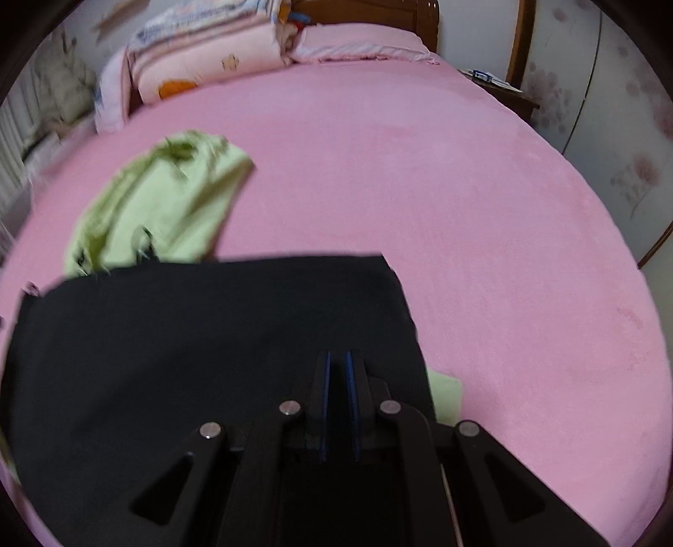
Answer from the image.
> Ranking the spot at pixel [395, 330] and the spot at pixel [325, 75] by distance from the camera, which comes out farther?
spot at pixel [325, 75]
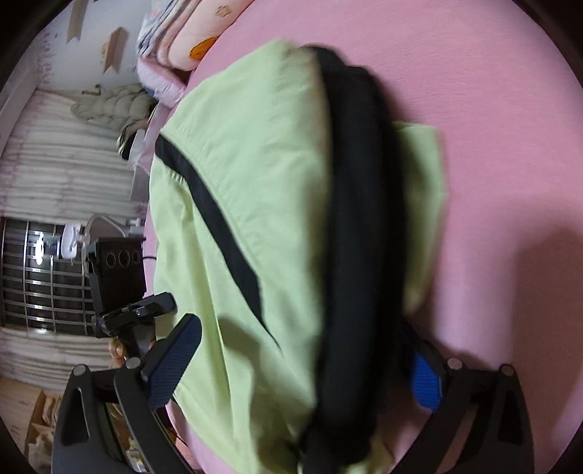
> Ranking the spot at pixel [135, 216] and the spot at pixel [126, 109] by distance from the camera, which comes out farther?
spot at pixel [135, 216]
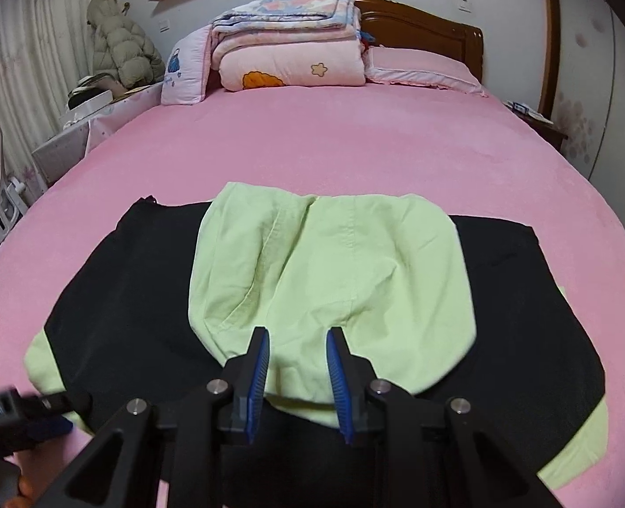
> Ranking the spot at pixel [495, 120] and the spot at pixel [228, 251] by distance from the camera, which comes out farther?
spot at pixel [495, 120]
